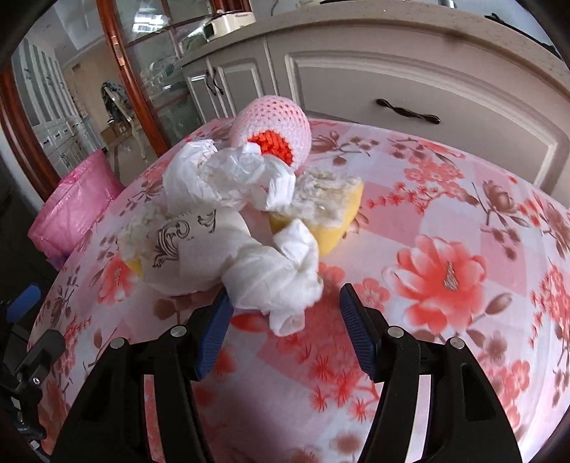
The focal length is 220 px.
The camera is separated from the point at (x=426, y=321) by 0.104 m.
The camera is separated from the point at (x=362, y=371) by 0.096 m.
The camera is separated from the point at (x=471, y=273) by 0.112 m.
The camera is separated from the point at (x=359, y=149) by 0.223 m.
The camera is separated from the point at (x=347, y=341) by 0.109 m.
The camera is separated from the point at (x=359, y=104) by 0.378 m.
